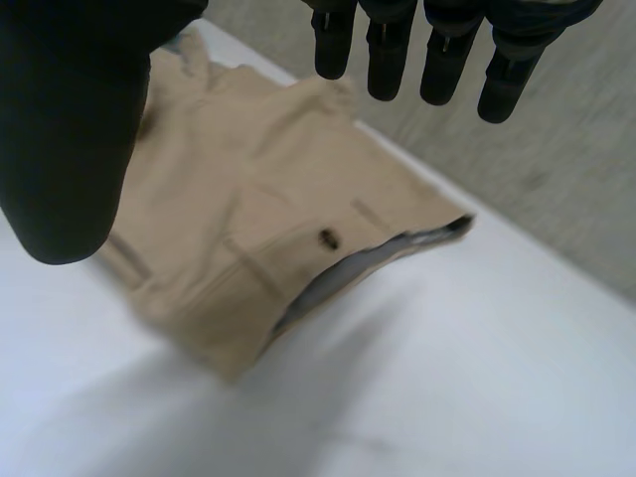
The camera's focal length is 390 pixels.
Between point (467, 144) and point (174, 387), which is at greater depth? Reply in plain English.

Of point (467, 144) and point (174, 387), the more remote from the camera is point (467, 144).

How much further away from here is point (612, 341) than point (95, 299) in cm? Reply in plain English.

The range offset of point (612, 341) beyond point (95, 299) is 16.8 cm.

the depth at point (294, 302) in cm? Reply in plain English.

Point (294, 302) lies at roughly 35.1 cm from the camera.

need distance point (174, 387) to point (294, 302)
[cm] Reply in plain English.

The real-world distance between point (174, 387) and point (294, 302) is approximately 11.9 cm.

How far back from the lens is point (481, 227) in cm? Reply in plain English.

From the lens, point (481, 227) is about 55.6 cm away.

Point (433, 378) is how far from the camera in cm? Reply in plain English.

From where the picture was taken, point (433, 378) is about 35.9 cm away.

